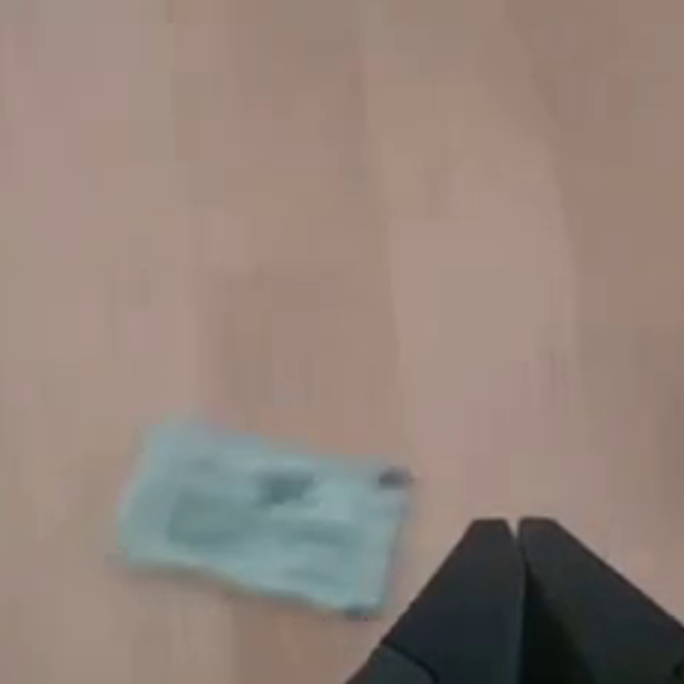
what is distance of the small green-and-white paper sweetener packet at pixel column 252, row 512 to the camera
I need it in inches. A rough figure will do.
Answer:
9 inches
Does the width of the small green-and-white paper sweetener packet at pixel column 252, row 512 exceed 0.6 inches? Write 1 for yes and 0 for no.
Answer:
1
